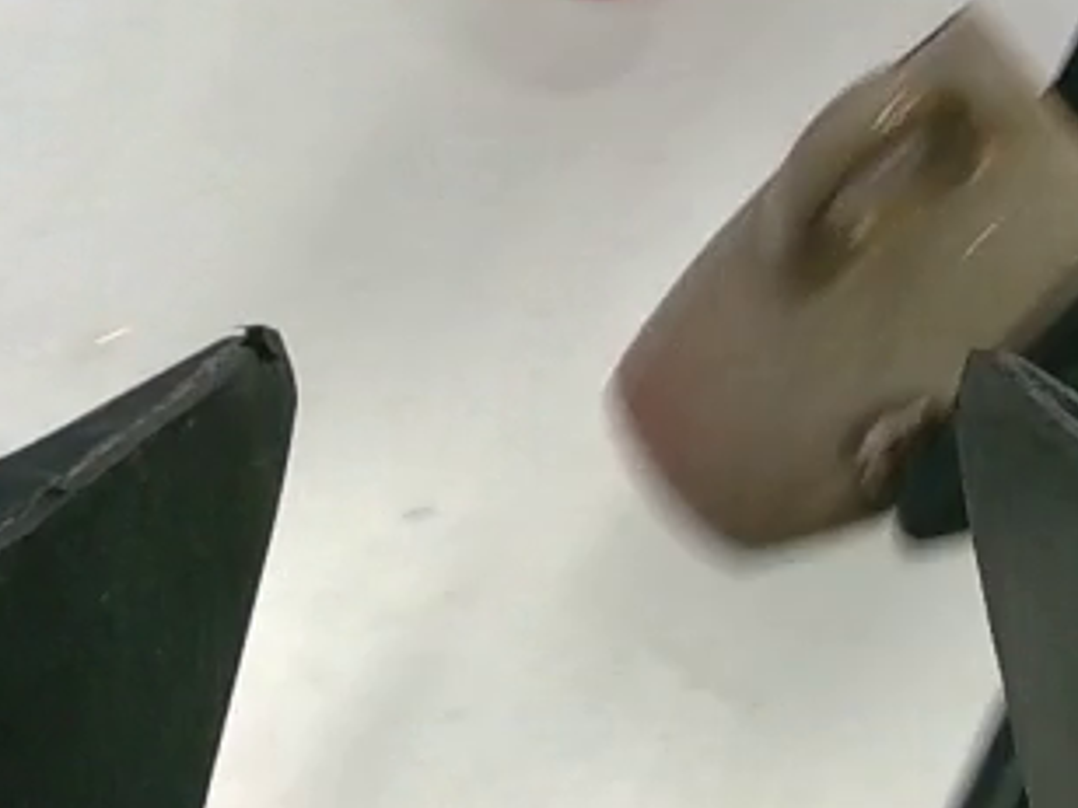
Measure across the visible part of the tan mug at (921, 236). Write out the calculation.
Physical span ~ 8.3 cm
Opposite edges: (679, 494), (1056, 94)
Span in pixels = sqrt((1056 - 679)**2 + (494 - 94)**2) = 550 px
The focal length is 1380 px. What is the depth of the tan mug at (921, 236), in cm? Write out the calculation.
Depth = focal length * physical span / span in pixels = 1380 * 8.3 / 550 = 20.8 cm
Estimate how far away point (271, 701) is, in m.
0.455
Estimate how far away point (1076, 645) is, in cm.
10.4
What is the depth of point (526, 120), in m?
0.544
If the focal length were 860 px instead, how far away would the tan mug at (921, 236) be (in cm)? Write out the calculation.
Depth = focal length * physical span / span in pixels = 860 * 8.3 / 550 = 13.0 cm
